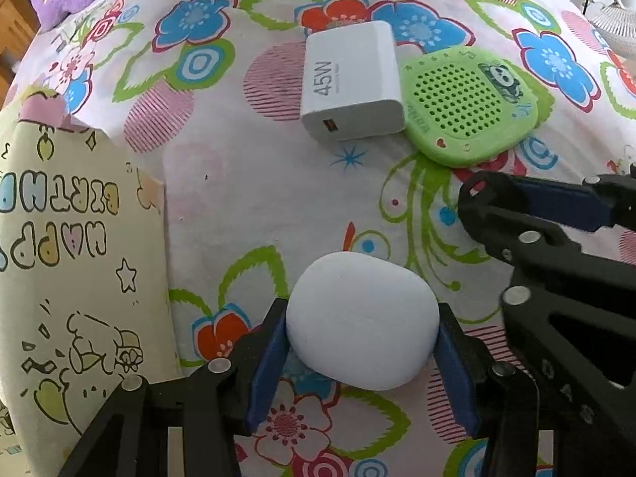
Question: To be centred horizontally in the shot, must the green panda speaker move to the right or to the left?
Answer: left

Question: Which way in the image, up or down, should the robot move the white rounded case near column 362, row 321 to put it at the green panda speaker?
Answer: up

Question: Estimate the width of the white rounded case near column 362, row 321: is it below 0.1m?
Answer: Yep

